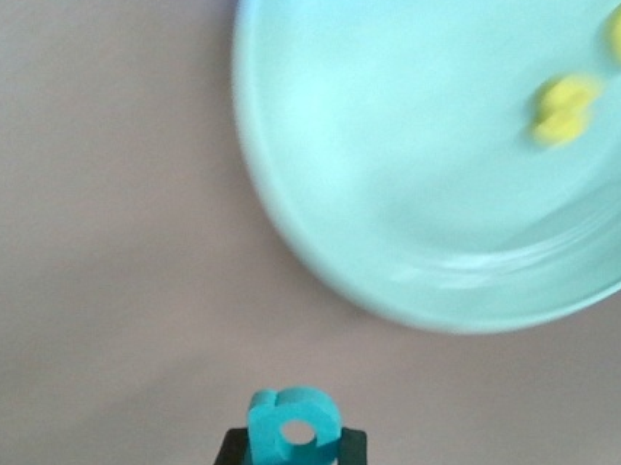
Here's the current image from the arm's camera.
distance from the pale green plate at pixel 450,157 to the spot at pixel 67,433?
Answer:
0.208 m
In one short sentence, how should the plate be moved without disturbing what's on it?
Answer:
Keep it level and move it slowly so the yellow pieces don't slide off.
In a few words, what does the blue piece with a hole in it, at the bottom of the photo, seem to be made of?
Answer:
Foam or soft plastic
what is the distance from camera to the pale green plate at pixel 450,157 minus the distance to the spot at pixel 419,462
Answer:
-0.066 m
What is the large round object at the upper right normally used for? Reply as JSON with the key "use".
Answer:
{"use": "holding or serving food"}
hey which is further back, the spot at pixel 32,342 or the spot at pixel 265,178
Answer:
The spot at pixel 32,342
